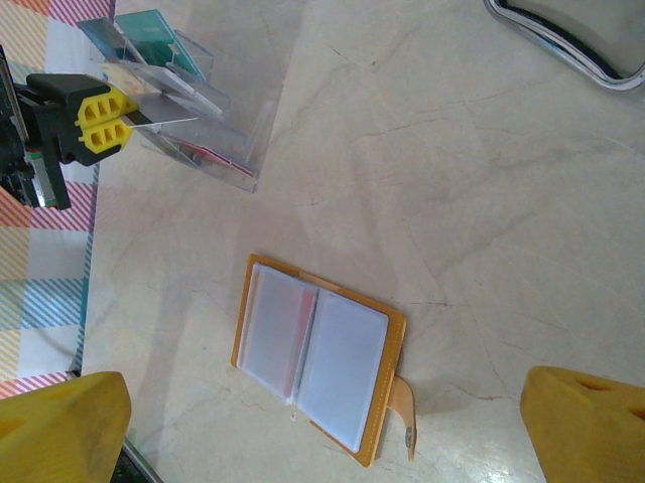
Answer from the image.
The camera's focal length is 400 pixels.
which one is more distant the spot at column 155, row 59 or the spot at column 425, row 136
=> the spot at column 155, row 59
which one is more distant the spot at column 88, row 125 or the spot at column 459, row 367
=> the spot at column 88, row 125
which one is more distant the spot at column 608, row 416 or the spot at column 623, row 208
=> the spot at column 623, row 208
